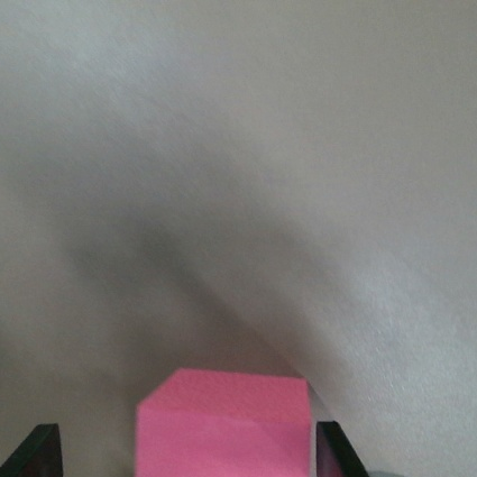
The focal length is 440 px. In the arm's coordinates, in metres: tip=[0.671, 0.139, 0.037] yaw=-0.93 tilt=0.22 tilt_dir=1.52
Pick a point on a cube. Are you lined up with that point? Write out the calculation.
Cube: pixel (221, 460)
Going straight down, the gripper lands at: (189, 429)
Offset right in the picture ≈ 0.015 m
Offset up in the picture ≈ -0.004 m
Picture right, in the arm's axes = (cos(yaw), sin(yaw)) = (cos(-0.93), sin(-0.93)) = (0.598, -0.802)
Picture up, in the arm's axes = (-sin(yaw), cos(yaw)) = (0.802, 0.598)
Move = offset right * picture right + offset up * picture up = 0.015 * (0.598, -0.802) + (-0.004) * (0.802, 0.598) = (0.006, -0.014) m
Target = tip + move = (0.671, 0.139) + (0.006, -0.014) = (0.677, 0.125) m
Distance to move = sqrt(0.006^2 + (-0.014)^2) = 0.015 m
Lined up (within 0.02 m)? 0.015 < 0.02, so yes
